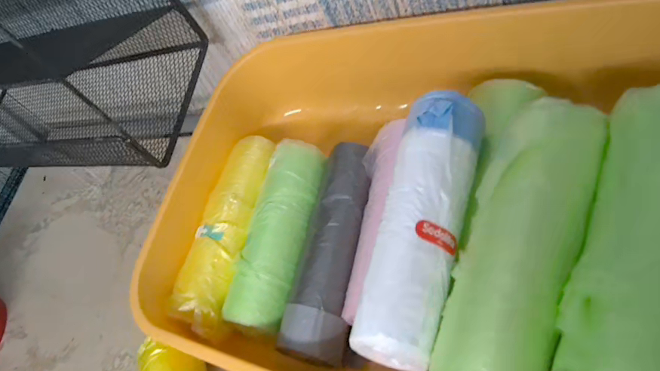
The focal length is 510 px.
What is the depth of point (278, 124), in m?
0.468
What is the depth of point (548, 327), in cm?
23.0
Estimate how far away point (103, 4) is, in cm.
49.2
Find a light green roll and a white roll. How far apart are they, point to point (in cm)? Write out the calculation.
Light green roll: at (658, 249), depth ≈ 20.4 cm
White roll: at (410, 272), depth ≈ 26.1 cm
Difference in the image plane ≈ 8.4 cm
Depth difference = 26.1 − 20.4 = 5.7 cm
Distance = √(difference in the image plane² + depth difference²) = √(8.4² + 5.7²) = 10.2 cm
